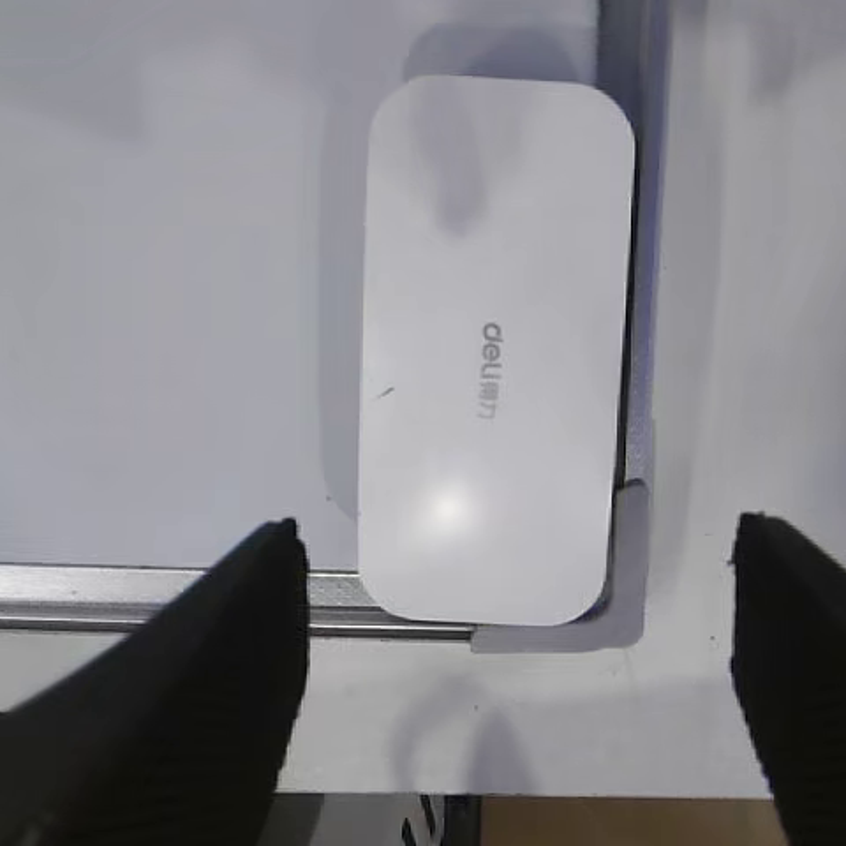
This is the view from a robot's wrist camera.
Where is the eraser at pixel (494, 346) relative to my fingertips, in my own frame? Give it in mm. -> left by 4 millimeters, up by 0 millimeters, forward by 86 millimeters
